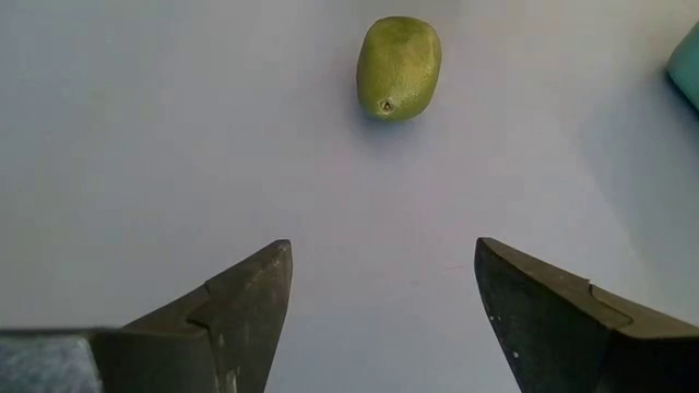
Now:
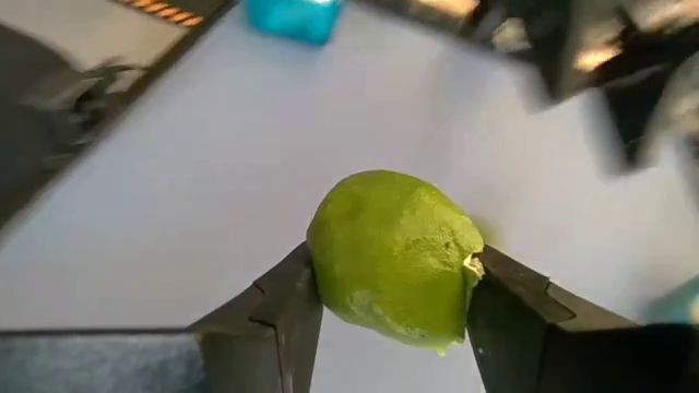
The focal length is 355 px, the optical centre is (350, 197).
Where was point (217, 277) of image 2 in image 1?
[61, 216]
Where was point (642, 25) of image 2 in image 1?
out of view
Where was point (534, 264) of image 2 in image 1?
[501, 65]
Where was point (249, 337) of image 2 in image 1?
on the gripper
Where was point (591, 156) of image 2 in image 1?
out of view
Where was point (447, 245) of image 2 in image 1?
moved
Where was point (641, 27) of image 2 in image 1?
out of view
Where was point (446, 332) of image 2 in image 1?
moved
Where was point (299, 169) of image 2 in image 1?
[150, 50]
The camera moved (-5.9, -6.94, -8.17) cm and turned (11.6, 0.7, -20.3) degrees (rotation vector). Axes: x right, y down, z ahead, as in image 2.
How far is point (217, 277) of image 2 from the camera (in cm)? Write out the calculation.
In image 1: (61, 216)
Lens distortion: small
Without the rotation = (61, 216) rotated by (-11.6, -0.7, 20.3) degrees = (52, 183)
Parallax in x = 52 - 217 = -165 px
Pixels from centre = 52 - 350 = -298 px
Depth = (focal length * move right - pixels from centre * move ahead) / parallax = (355 * (-5.9) - (-298) * (-8.17)) / (-165) = (-2094.5 - 2434.66) / (-165) = -4529.16 / (-165) = 27.4 cm
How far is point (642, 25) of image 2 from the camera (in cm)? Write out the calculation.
In image 1: out of view, so can't triangulate
Estimated depth: about 16.9 cm
